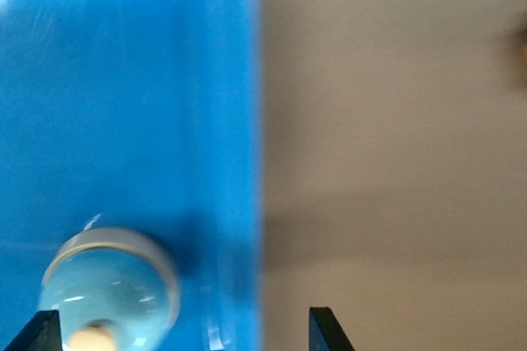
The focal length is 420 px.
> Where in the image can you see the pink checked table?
Not in this picture.
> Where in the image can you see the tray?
(221,41)
